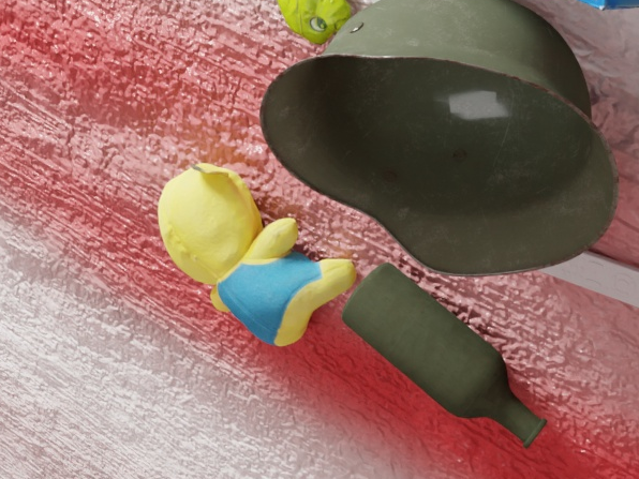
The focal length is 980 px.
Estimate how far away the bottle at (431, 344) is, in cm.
90.1
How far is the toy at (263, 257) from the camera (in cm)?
98.8
